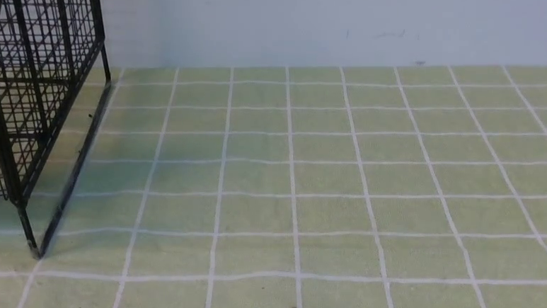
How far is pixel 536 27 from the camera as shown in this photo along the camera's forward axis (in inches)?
22.64

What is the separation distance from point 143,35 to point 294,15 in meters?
0.13

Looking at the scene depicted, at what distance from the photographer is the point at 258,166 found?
443mm

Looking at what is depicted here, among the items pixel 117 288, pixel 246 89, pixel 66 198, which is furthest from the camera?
pixel 246 89

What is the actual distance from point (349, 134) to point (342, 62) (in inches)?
4.83

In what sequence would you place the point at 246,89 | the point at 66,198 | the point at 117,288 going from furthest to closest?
1. the point at 246,89
2. the point at 66,198
3. the point at 117,288

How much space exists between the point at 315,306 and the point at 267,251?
0.05 metres

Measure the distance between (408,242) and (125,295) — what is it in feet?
0.55

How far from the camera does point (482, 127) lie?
1.631ft

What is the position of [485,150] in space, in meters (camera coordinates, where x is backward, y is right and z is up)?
(-0.470, 0.153, 0.002)

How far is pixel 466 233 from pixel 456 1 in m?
0.25

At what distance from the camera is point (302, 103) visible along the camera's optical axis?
52.3 cm

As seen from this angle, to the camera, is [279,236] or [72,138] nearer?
[279,236]

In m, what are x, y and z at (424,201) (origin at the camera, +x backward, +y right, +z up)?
(-0.415, 0.097, -0.031)

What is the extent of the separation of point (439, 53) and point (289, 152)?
20.5 centimetres

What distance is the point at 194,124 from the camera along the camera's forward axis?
1.604 feet

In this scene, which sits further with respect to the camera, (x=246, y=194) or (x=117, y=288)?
(x=246, y=194)

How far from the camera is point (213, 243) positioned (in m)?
0.38

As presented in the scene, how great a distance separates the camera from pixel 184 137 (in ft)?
1.55

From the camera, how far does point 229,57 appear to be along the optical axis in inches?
22.76

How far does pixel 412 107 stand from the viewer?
20.45 inches

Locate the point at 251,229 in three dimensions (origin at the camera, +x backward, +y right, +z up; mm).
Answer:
(-386, -13, -46)

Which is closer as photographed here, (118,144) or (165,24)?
(118,144)
